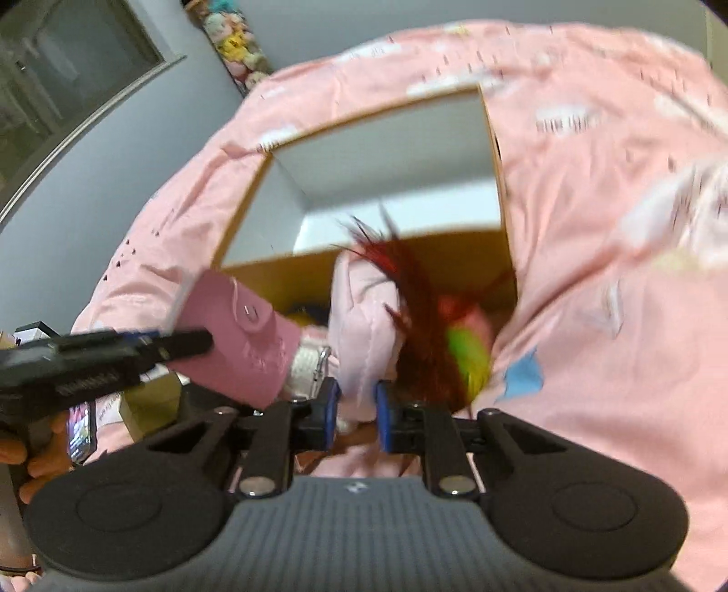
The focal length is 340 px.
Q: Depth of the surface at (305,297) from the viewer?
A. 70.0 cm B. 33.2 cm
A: B.
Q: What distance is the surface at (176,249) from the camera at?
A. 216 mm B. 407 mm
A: B.
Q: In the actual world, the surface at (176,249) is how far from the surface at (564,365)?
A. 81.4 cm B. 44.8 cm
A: B.
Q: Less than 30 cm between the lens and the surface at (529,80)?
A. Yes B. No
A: B.
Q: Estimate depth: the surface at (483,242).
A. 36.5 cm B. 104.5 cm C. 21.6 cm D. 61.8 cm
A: C.
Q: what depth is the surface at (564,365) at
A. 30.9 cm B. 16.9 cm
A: B.
